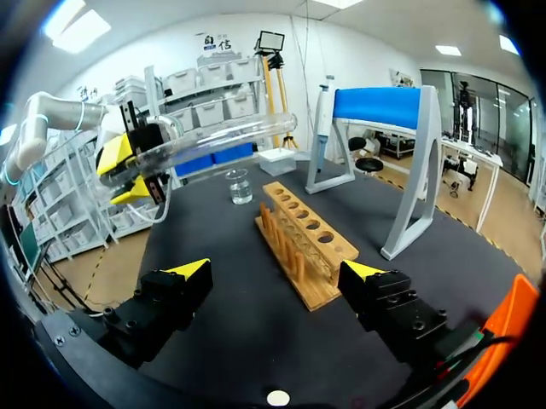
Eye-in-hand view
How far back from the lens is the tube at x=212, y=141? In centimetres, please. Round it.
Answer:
Approximately 13 cm.
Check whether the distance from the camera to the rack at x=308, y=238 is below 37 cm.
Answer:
Yep.
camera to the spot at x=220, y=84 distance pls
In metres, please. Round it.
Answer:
Approximately 1.47 m.
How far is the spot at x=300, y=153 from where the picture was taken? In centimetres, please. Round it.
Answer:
Approximately 78 cm.
